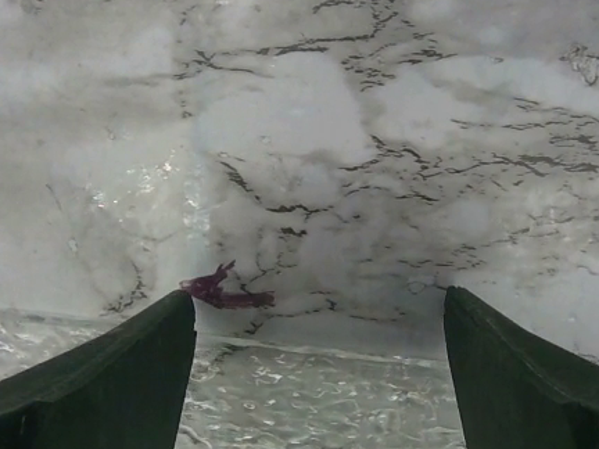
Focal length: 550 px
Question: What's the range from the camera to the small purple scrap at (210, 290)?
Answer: 158 mm

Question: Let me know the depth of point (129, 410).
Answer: 105 mm

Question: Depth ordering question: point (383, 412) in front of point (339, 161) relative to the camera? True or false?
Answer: false

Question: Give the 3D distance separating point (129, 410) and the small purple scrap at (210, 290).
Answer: 56 mm

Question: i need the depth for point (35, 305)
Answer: 168 mm

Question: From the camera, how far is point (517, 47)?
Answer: 125 mm

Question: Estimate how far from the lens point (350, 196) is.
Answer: 143 mm

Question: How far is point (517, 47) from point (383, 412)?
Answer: 110 mm

